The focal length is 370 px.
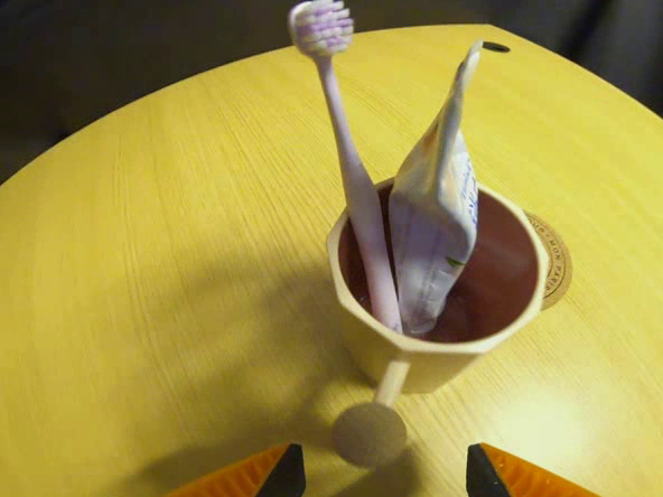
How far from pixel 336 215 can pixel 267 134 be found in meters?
0.132

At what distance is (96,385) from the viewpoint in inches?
7.53

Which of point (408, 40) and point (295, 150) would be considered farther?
point (408, 40)

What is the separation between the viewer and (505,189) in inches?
10.23

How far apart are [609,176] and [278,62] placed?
1.382 ft

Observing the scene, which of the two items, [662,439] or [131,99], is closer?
[662,439]

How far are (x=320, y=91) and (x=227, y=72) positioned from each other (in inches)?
6.19

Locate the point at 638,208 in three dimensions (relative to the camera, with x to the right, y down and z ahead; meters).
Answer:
(0.275, -0.054, 0.238)

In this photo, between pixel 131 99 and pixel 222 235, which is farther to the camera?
pixel 131 99

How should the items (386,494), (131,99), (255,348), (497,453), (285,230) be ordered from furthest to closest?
(131,99) > (285,230) > (255,348) > (386,494) > (497,453)

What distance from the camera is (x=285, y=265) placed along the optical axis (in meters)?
0.232

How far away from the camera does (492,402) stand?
16.7 cm

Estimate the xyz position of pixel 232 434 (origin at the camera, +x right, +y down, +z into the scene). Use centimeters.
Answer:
(-6.1, 11.5, 17.1)

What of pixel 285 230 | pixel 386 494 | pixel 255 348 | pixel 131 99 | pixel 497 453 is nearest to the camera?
pixel 497 453

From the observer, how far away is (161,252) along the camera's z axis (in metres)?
0.248

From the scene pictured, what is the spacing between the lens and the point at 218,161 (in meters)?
0.300

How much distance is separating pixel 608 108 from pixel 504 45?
22.0cm

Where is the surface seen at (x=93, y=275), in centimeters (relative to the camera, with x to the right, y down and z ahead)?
(-19.4, 1.7, 24.3)

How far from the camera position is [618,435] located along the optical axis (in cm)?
13.9

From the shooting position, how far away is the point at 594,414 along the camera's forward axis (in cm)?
15.1

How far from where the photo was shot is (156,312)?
8.64 inches

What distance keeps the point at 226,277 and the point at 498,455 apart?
19.6 centimetres

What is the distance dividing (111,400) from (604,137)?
530mm
